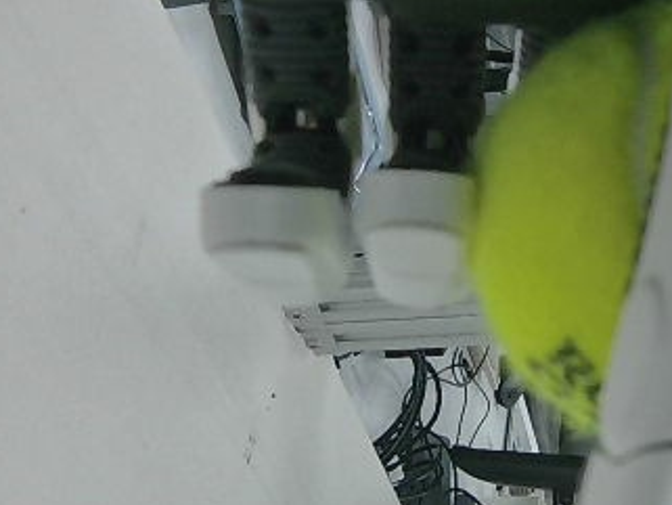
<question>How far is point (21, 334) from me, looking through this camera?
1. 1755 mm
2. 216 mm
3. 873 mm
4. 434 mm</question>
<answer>4</answer>
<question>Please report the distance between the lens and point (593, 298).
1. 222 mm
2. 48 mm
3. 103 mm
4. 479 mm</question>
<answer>3</answer>
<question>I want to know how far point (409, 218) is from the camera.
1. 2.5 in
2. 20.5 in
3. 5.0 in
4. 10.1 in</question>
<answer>3</answer>
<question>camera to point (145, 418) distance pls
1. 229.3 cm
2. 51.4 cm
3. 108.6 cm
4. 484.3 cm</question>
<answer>2</answer>
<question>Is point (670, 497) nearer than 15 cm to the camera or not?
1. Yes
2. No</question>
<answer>1</answer>
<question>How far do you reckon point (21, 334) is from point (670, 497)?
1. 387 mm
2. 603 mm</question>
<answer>1</answer>
